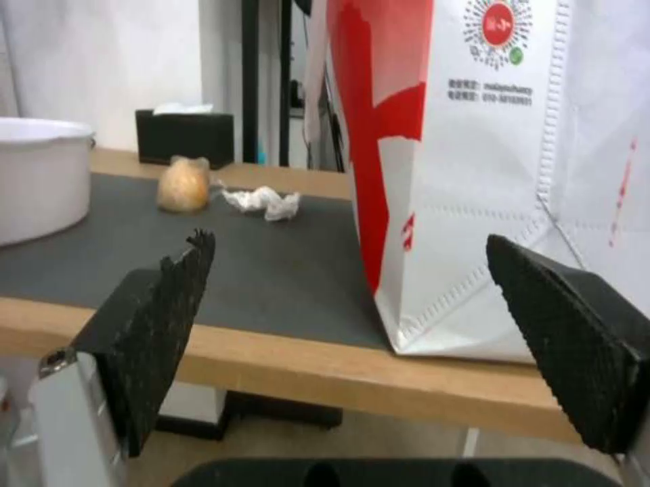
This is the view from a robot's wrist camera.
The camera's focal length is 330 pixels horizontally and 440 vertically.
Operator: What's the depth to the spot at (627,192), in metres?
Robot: 0.234 m
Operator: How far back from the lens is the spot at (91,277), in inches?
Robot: 13.8 in
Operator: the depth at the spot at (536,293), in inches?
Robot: 3.8 in
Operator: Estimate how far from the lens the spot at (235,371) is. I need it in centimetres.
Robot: 26.2 cm
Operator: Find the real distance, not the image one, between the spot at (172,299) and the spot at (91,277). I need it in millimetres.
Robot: 330 mm
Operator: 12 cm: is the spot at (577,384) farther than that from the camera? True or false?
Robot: false
